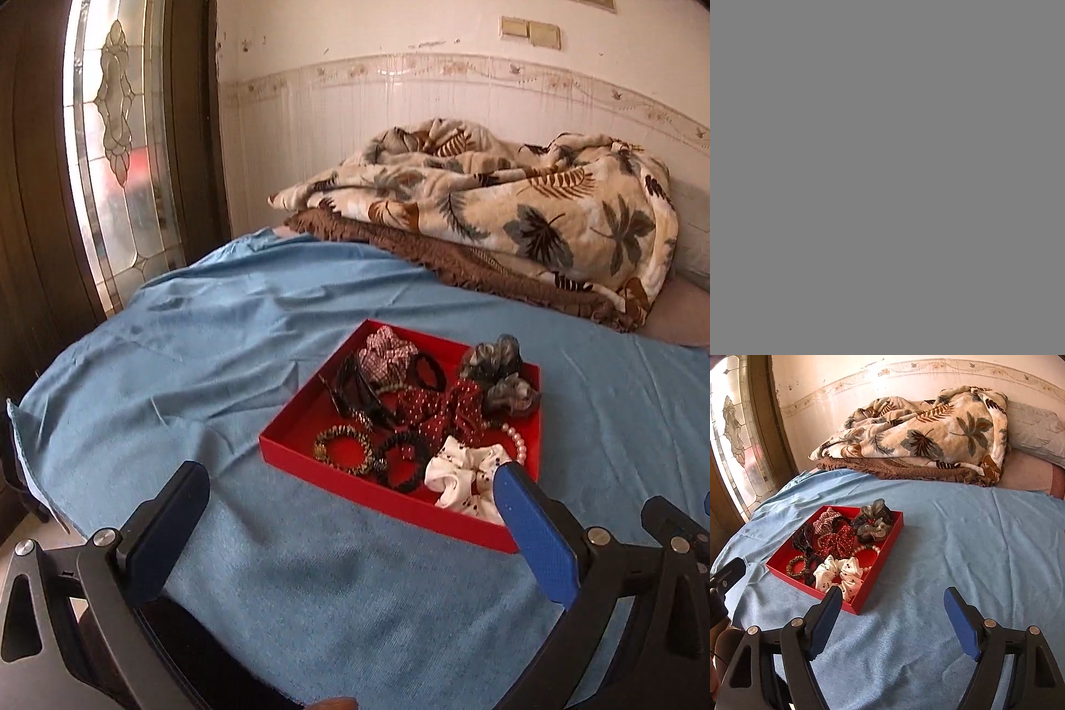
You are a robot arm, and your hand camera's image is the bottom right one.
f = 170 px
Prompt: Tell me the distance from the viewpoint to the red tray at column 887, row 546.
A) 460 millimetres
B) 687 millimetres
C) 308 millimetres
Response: C

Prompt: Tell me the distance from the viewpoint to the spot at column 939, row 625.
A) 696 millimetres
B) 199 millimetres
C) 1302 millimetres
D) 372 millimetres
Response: B

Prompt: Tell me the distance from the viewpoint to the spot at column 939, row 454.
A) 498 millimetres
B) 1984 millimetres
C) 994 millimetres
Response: A

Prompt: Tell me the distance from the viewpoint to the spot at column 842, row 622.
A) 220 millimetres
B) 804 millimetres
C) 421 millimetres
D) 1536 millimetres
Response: A

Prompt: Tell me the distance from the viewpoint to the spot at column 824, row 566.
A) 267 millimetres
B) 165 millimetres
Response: A

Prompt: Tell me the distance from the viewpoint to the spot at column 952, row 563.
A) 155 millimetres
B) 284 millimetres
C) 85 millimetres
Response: B

